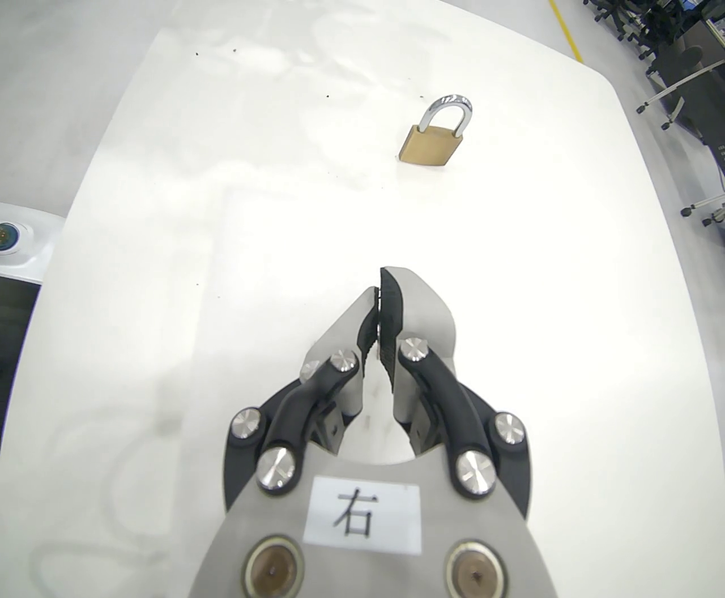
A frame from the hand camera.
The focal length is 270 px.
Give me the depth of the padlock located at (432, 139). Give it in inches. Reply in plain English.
From where the picture was taken, the padlock located at (432, 139) is about 8.5 inches away.

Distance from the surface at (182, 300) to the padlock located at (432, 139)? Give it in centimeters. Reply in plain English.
Between the padlock located at (432, 139) and the surface at (182, 300), the distance is 21.6 centimeters.

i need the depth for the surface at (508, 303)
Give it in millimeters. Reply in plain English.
In this image, the depth of the surface at (508, 303) is roughly 220 millimeters.

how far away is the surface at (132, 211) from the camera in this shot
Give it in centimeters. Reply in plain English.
The camera sees the surface at (132, 211) at a depth of 16.8 centimeters.

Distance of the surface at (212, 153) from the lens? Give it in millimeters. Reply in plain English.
The range from the camera to the surface at (212, 153) is 195 millimeters.

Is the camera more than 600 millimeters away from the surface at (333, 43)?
no

